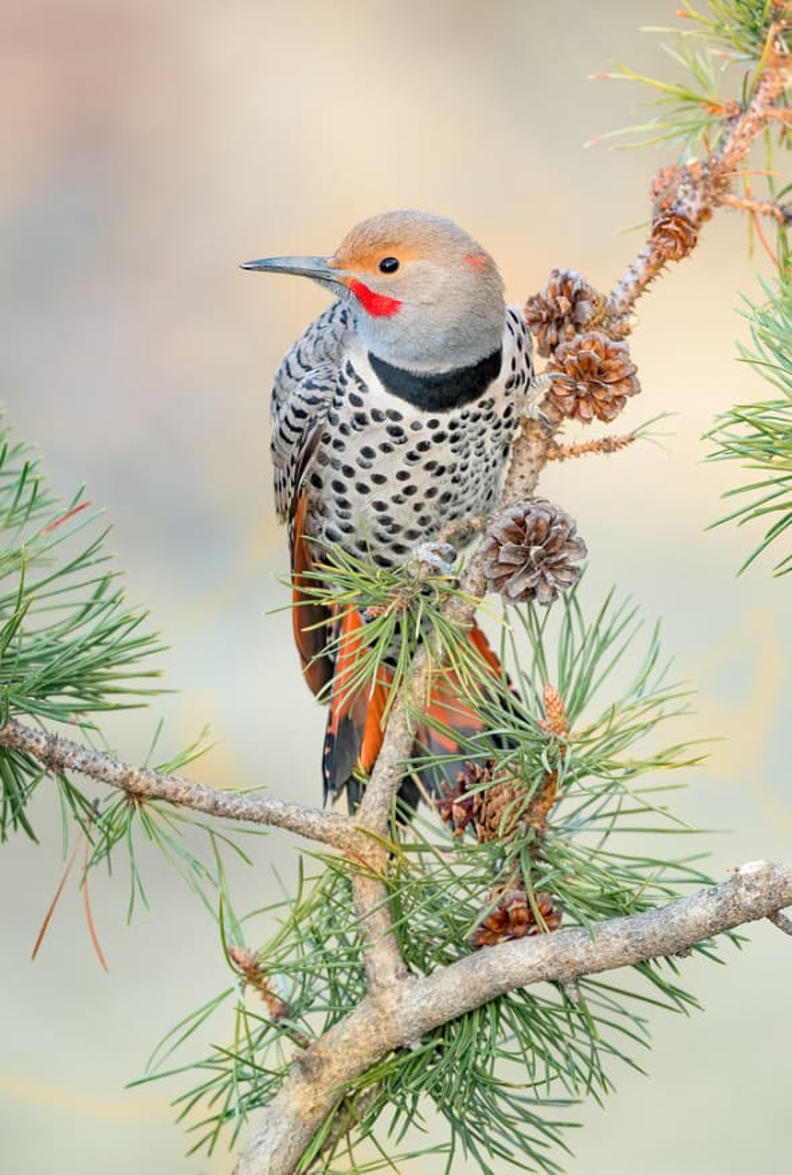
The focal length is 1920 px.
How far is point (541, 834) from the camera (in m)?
0.633
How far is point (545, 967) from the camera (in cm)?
59.3
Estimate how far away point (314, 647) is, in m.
0.912
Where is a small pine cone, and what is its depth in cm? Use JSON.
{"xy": [533, 552], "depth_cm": 63.1}
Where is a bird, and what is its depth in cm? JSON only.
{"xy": [391, 447], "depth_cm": 86.4}
